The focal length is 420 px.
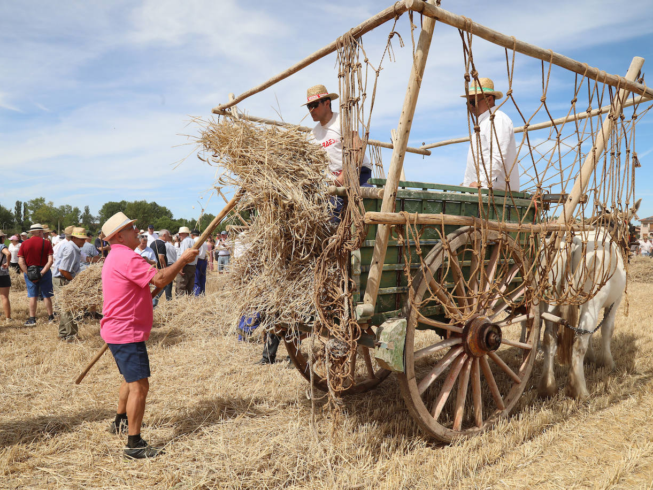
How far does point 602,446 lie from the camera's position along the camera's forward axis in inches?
124

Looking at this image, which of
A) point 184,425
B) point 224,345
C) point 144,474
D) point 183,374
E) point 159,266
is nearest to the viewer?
point 144,474

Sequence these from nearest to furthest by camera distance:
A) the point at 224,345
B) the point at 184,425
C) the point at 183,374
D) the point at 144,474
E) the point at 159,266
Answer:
the point at 144,474 < the point at 184,425 < the point at 183,374 < the point at 224,345 < the point at 159,266

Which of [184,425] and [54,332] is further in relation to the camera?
[54,332]

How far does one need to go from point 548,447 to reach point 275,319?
222cm

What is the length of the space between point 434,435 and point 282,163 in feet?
6.98

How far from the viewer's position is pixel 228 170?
110 inches

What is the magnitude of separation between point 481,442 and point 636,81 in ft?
11.6

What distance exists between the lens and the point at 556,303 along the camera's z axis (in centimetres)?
354

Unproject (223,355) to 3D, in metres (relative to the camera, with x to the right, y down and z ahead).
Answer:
(-1.29, 1.39, 5.26)

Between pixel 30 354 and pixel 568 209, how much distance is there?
6.34 metres

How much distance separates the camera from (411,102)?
8.31 ft

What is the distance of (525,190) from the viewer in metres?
3.79

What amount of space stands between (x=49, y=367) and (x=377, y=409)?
3806 millimetres

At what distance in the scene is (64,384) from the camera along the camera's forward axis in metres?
4.29

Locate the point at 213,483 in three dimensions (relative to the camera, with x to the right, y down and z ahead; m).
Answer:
(-0.70, 1.46, 2.58)

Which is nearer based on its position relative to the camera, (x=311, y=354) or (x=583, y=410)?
(x=311, y=354)

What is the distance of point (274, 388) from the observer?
4.13m

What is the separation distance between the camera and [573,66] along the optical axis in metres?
3.28

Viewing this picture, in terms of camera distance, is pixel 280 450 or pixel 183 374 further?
pixel 183 374

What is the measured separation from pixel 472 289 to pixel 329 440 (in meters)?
1.55

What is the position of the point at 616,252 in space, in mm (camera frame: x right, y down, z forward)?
(2751, 73, 4093)

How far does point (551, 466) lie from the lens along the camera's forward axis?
2.89 m
